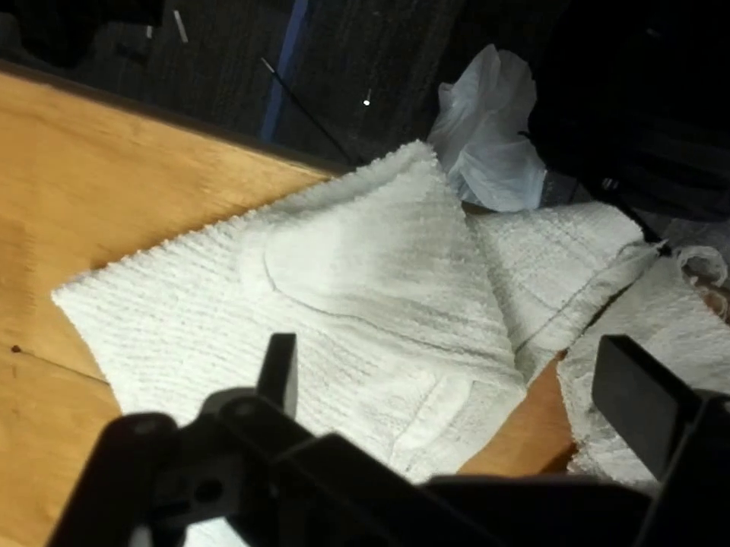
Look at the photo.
Give me the depth of the point at (265, 90). In centimeters, please.
118.5 cm.
dist the point at (240, 183) to the point at (265, 260)? In centimeters, please.
4.1 cm.
For this image, determine the depth of the point at (329, 243). In centimeters, please.
20.8 cm.
How far away does the point at (118, 178) sit from the point where this was shot? In centimeters, please.
24.5 cm.
How long would a straight line from the point at (177, 356) to the point at (118, 178) be? In centimeters, please.
8.9 cm.
Which is closer to the camera if you compare the point at (265, 260) and the point at (177, 356)?
The point at (265, 260).
